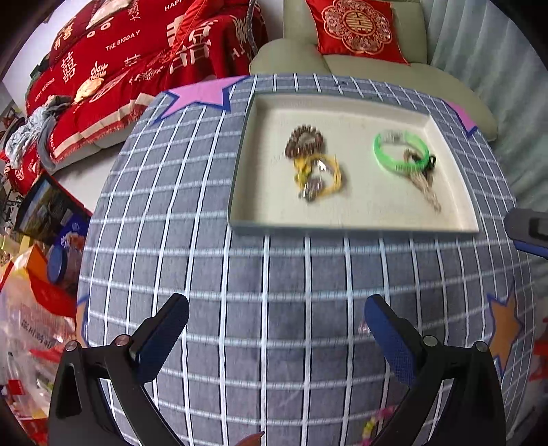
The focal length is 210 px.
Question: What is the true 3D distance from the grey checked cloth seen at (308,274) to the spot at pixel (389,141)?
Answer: About 22.0 centimetres, straight-line.

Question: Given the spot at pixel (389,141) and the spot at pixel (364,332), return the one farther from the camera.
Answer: The spot at pixel (389,141), by depth.

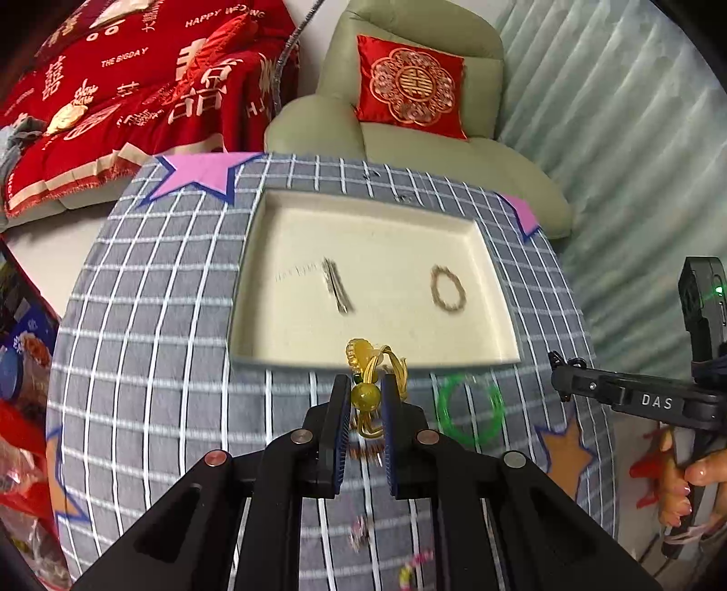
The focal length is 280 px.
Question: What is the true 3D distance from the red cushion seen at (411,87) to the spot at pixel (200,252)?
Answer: About 87.4 centimetres, straight-line.

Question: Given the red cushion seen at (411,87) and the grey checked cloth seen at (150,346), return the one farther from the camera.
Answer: The red cushion, by depth.

